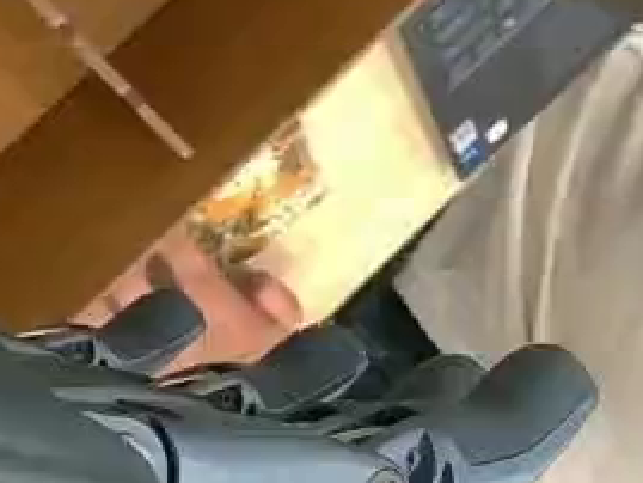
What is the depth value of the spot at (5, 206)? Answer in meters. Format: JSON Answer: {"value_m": 0.290}
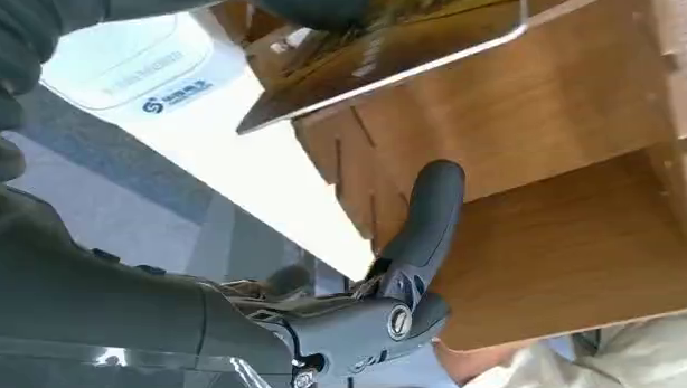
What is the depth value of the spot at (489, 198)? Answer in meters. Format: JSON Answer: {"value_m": 0.199}
